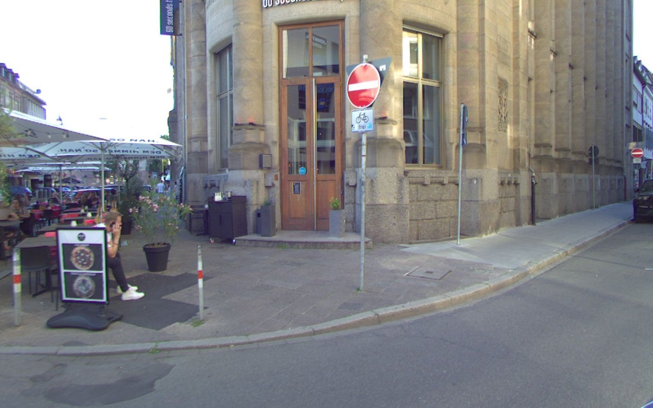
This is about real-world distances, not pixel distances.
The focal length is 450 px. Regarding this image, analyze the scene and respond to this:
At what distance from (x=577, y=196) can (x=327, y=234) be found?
15583mm

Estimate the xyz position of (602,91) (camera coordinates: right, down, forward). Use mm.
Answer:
(16958, -6679, 28708)

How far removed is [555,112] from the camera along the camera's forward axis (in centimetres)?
2098

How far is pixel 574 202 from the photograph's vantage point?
2072 cm

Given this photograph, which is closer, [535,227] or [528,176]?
[535,227]

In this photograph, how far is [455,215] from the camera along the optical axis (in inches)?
486

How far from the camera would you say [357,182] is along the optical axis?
10853 millimetres

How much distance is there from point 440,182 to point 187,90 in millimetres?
8184

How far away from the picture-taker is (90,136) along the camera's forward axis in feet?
29.2

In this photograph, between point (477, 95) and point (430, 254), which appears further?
point (477, 95)

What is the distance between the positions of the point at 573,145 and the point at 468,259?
15.3 metres

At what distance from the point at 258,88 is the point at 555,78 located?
1537cm

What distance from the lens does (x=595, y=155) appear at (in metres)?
23.8

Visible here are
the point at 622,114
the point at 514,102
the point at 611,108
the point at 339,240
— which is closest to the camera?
the point at 339,240

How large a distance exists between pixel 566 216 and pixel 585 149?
7.20 metres

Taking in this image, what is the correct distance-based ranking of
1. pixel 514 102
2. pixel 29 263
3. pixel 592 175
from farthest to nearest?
pixel 592 175, pixel 514 102, pixel 29 263

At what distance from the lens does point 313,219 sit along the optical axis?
37.1ft

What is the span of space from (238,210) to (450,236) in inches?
216

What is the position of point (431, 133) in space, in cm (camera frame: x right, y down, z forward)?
(308, -201, 1342)

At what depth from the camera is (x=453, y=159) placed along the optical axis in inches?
489

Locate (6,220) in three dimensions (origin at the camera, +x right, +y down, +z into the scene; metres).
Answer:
(-7.25, 0.38, 9.66)

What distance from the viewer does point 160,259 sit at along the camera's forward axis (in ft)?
24.8
